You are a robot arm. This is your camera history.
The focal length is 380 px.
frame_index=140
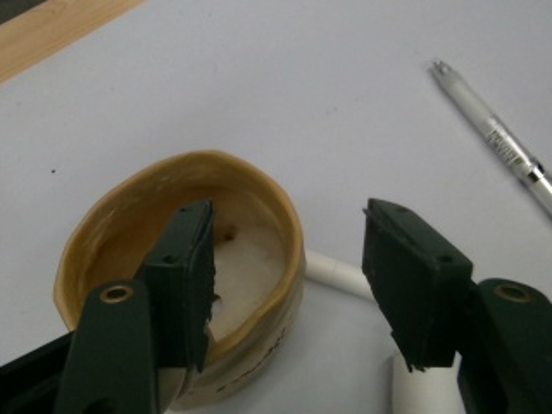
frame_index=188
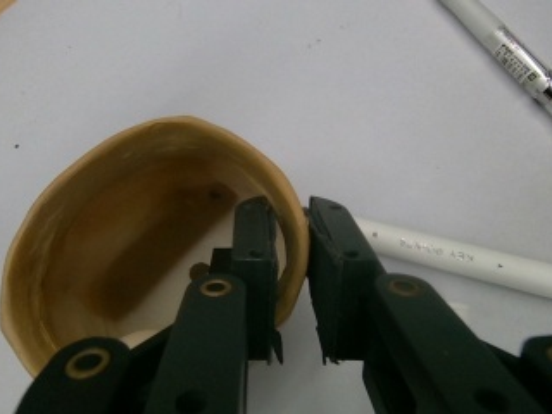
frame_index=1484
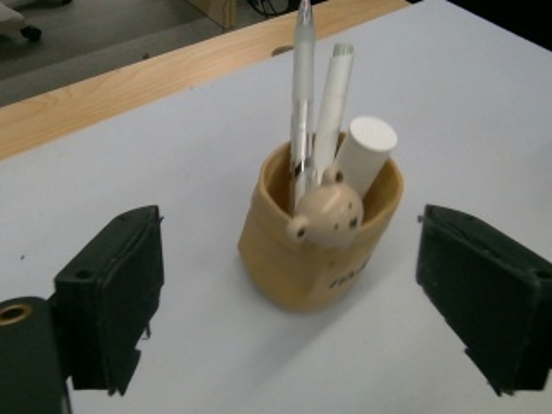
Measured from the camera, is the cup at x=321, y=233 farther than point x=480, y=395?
no
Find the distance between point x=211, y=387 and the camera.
7.8 inches
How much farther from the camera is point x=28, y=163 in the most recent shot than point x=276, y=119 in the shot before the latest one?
3.4 inches
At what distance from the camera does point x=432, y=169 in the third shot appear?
12.6 inches
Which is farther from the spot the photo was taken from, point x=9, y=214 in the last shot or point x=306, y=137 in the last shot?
point x=9, y=214 in the last shot
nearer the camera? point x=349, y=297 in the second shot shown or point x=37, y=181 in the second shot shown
point x=349, y=297 in the second shot shown
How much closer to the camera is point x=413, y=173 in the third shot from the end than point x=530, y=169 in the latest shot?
4.8 inches
